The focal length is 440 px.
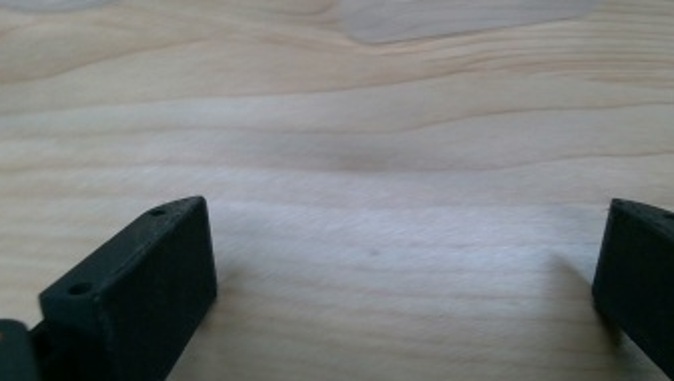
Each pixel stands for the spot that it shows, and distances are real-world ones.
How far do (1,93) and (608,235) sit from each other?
0.162 m

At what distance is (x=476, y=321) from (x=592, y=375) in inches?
1.03

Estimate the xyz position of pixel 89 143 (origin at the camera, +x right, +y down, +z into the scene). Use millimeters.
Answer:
(-66, -13, 122)

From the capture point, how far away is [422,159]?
11.4cm

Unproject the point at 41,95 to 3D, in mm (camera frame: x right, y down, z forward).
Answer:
(-84, -27, 131)

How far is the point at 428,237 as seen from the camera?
0.104 metres

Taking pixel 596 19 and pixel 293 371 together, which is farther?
pixel 596 19

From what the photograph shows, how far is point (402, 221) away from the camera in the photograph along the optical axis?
106 mm

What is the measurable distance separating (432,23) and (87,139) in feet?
0.346

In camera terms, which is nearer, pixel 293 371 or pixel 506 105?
pixel 293 371

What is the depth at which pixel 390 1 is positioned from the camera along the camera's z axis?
5.56 inches

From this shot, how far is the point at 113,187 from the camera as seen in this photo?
115mm

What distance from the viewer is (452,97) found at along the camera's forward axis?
122mm

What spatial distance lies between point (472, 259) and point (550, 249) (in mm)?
19

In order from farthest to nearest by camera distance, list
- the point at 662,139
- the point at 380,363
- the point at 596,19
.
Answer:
the point at 596,19 > the point at 662,139 > the point at 380,363

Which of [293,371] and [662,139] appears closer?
[293,371]

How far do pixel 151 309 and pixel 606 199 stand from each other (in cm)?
10.5

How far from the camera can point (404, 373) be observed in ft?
0.295

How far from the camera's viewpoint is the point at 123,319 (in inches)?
2.49

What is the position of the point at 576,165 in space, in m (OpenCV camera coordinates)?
(0.063, -0.007, 0.111)

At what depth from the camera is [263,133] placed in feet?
0.393

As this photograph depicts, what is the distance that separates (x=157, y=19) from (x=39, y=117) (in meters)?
0.045

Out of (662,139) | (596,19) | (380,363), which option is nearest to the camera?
(380,363)
